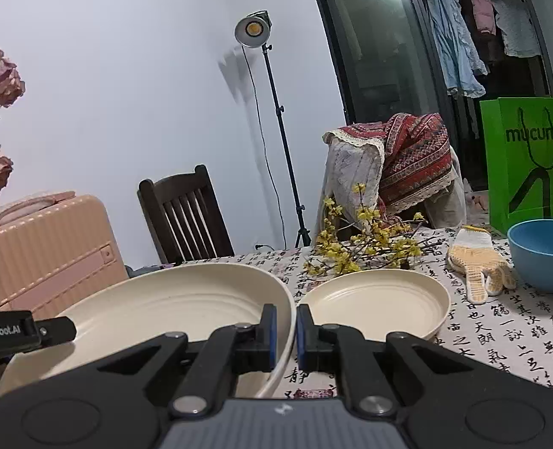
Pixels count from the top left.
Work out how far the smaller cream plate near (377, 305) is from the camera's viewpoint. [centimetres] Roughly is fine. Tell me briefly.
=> It's about 41 centimeters away.
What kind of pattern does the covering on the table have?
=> A dark floral pattern on white
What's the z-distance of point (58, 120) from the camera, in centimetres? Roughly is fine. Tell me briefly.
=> Maybe 62 centimeters.
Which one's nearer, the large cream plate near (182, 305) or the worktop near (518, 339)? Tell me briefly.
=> Looks like the large cream plate.
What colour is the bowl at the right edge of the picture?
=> The bowl is blue.
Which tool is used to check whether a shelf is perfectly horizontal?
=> A spirit level
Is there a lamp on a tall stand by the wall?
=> Yes, a lamp stands on a tall black stand by the wall.
